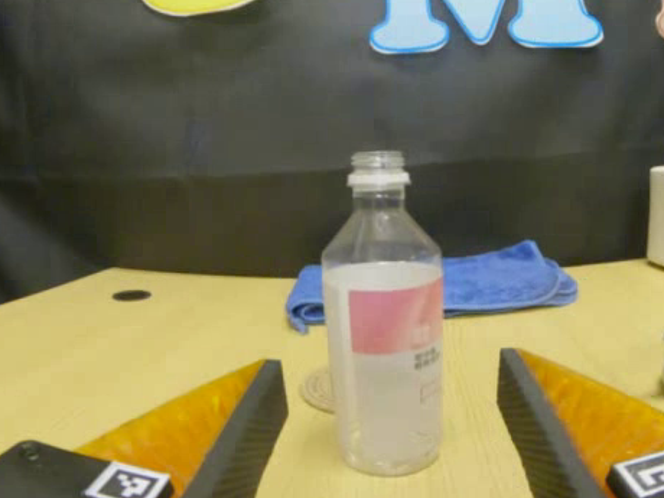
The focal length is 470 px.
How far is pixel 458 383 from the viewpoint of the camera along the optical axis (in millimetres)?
370

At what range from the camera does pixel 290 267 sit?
73.3cm

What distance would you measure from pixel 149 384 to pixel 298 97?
49.1 cm

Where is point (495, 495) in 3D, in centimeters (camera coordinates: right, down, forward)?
(8.7, 16.9, 22.0)

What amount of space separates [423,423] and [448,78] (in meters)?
0.551

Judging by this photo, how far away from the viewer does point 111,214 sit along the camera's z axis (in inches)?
29.58

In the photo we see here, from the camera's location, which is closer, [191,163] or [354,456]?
[354,456]

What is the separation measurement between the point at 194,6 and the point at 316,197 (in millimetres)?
416

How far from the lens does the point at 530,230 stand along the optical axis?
0.660 meters

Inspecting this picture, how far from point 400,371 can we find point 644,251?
0.644 meters

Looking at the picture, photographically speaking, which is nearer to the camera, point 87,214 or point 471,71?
point 471,71

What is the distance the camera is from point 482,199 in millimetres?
653

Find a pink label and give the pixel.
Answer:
(383, 326)

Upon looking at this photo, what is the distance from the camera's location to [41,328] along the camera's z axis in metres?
0.501

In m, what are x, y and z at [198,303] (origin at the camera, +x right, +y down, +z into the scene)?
(-0.185, 0.092, 0.625)

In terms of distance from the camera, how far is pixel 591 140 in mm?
611

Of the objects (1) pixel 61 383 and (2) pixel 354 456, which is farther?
(1) pixel 61 383

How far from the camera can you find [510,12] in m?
0.578
